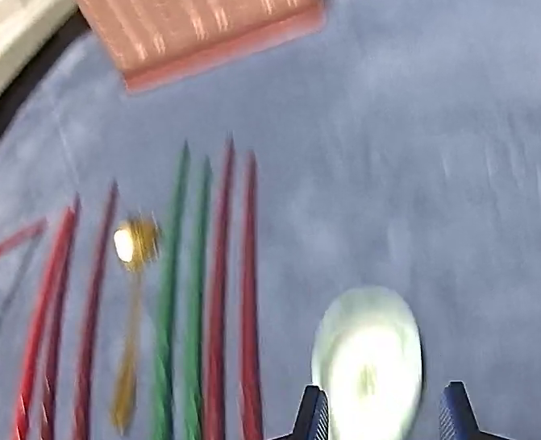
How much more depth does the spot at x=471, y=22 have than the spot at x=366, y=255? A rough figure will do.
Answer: Roughly 95 mm.
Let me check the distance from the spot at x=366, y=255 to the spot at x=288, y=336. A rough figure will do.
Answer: Roughly 49 mm.
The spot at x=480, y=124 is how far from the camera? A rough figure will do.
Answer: Roughly 240 mm.
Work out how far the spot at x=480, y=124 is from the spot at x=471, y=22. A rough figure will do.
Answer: Roughly 117 mm.
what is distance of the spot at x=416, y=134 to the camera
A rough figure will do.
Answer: Roughly 252 mm.
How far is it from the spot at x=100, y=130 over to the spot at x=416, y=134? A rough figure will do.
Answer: Roughly 273 mm.
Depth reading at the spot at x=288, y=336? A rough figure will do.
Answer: Roughly 205 mm.
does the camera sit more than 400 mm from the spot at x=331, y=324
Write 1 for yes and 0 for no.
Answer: 0
